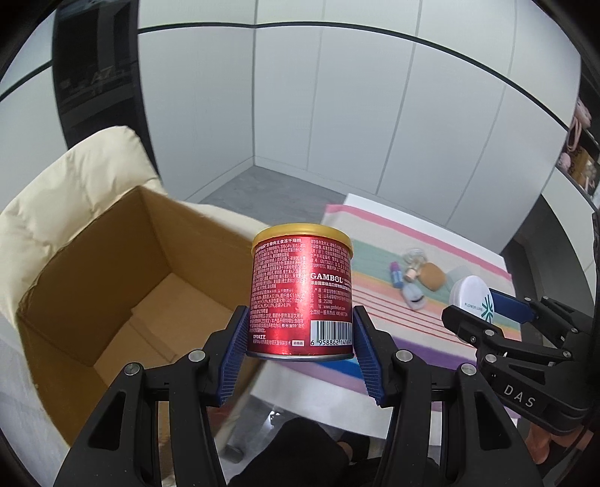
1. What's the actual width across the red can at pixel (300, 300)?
1.8 inches.
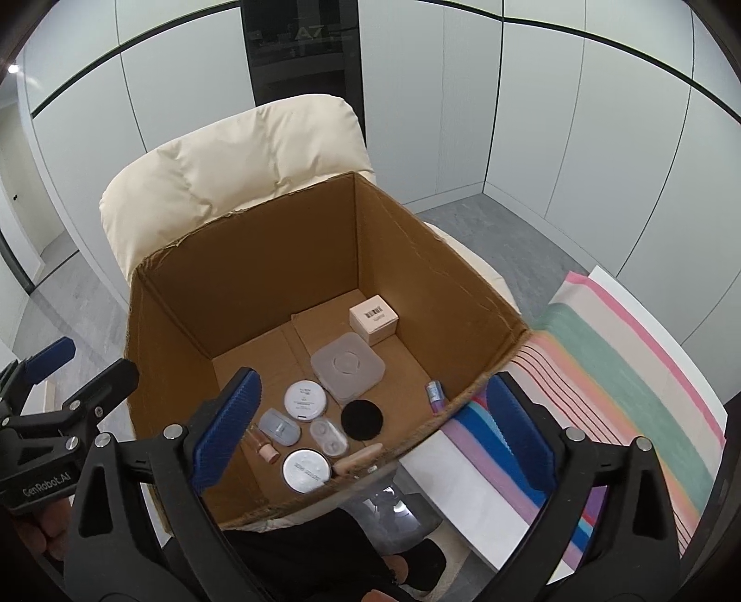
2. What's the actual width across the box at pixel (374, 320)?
2.5 inches.
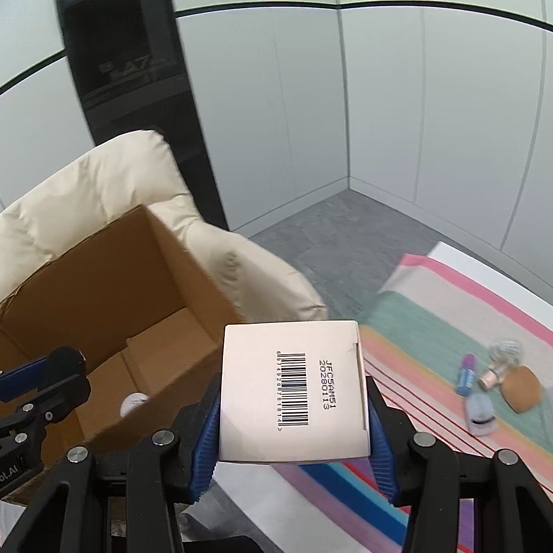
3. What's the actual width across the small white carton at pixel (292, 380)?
1.9 inches.
